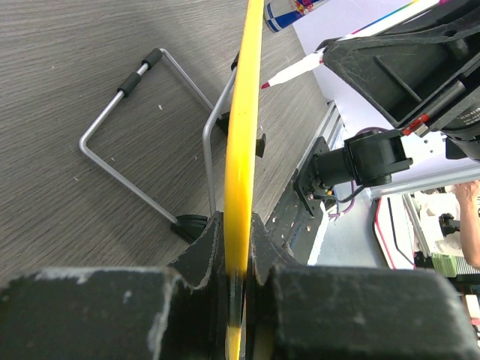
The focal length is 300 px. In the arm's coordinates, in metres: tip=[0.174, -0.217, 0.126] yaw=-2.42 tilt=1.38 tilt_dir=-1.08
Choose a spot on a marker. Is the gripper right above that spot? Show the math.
Marker: at (292, 69)
Going straight down, the gripper lands at: (115, 245)
Offset right in the picture ~ 0.042 m
Offset up in the picture ~ 0.115 m
Picture right, in the arm's axes = (cos(yaw), sin(yaw)) = (cos(-2.42), sin(-2.42)) = (-0.751, -0.661)
Picture up, in the arm's axes = (-sin(yaw), cos(yaw)) = (0.661, -0.751)
Move = offset right * picture right + offset up * picture up = 0.042 * (-0.751, -0.661) + 0.115 * (0.661, -0.751) = (0.044, -0.114) m
Goal = tip + move = (0.174, -0.217) + (0.044, -0.114) = (0.218, -0.331) m
Length of the move = sqrt(0.044**2 + (-0.114)**2) = 0.122 m
Lined up (within 0.02 m)? 0.122 >= 0.02, so no
